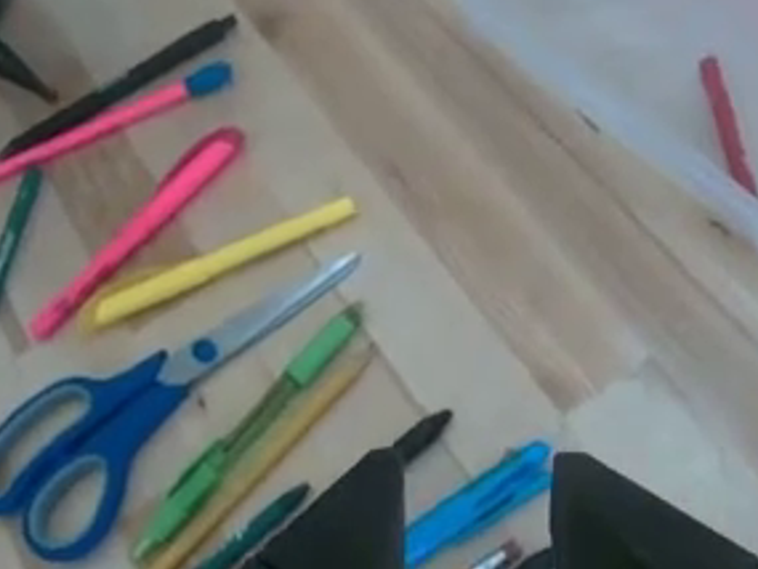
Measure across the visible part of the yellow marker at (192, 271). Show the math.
Physical size: about 13.1 cm
Opposite edges: (87, 315), (353, 205)
Size in pixels = sqrt((353 - 87)^2 + (315 - 205)^2) = 288 px
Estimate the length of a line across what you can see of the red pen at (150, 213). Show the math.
Physical size: about 13.6 cm
Opposite edges: (30, 330), (236, 131)
Size in pixels = sqrt((236 - 30)^2 + (330 - 131)^2) = 286 px
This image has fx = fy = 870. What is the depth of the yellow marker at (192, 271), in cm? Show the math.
Depth = focal length * physical size / size in pixels = 870 * 13.1 / 288 = 39.6 cm
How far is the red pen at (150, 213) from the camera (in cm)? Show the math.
Depth = focal length * physical size / size in pixels = 870 * 13.6 / 286 = 41.4 cm
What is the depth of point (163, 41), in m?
0.47
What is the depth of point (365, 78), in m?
0.43
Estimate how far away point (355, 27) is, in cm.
44.6
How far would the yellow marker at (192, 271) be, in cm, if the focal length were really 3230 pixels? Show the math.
Depth = focal length * physical size / size in pixels = 3230 * 13.1 / 288 = 146.9 cm
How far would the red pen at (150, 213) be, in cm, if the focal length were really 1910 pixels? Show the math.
Depth = focal length * physical size / size in pixels = 1910 * 13.6 / 286 = 90.8 cm
